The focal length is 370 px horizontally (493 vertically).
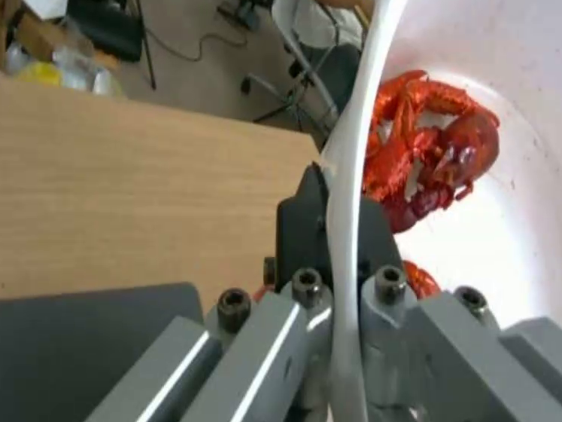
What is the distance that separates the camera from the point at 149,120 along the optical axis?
22.98 inches

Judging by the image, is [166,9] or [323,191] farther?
[166,9]

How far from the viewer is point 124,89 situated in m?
1.749

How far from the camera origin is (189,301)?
0.458 m

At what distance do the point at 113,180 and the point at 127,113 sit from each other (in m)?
0.112

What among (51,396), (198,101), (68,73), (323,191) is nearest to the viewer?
(323,191)

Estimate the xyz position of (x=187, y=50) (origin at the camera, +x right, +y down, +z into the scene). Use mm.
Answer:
(-561, -725, 2188)

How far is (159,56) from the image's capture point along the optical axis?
6.635 feet

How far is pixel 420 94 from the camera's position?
196 mm

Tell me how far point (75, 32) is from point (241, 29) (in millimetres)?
1317

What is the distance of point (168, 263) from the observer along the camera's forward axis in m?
0.472

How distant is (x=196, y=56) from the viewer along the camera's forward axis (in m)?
2.209

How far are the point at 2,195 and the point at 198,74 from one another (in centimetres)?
181.1

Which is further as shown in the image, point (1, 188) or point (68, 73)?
point (68, 73)

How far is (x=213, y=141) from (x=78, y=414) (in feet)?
1.245

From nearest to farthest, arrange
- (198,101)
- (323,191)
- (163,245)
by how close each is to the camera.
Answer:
1. (323,191)
2. (163,245)
3. (198,101)

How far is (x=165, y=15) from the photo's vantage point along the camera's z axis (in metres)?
2.264

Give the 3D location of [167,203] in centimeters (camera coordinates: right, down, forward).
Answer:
(-16.0, -0.9, 51.9)

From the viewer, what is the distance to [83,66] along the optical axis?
4.785 feet

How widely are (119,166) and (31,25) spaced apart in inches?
49.33

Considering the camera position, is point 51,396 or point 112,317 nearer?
point 51,396

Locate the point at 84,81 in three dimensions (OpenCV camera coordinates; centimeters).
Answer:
(-76.1, -37.7, 141.3)

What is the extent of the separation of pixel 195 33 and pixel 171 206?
2.039m
